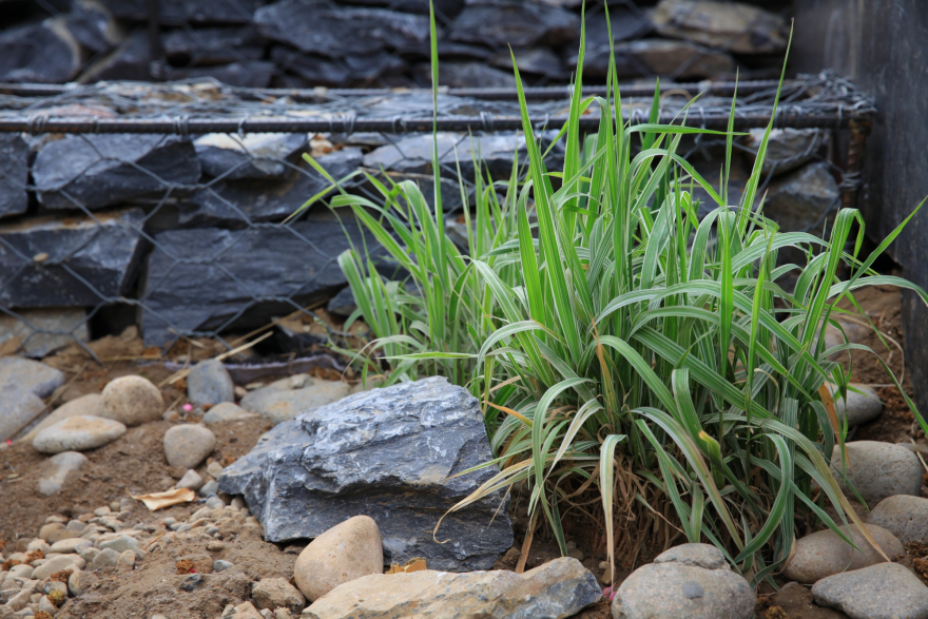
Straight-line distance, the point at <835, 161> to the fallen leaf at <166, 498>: 3.5 ft.
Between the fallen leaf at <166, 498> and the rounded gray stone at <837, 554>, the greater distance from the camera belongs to the fallen leaf.
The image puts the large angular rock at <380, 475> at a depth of 2.6 ft.
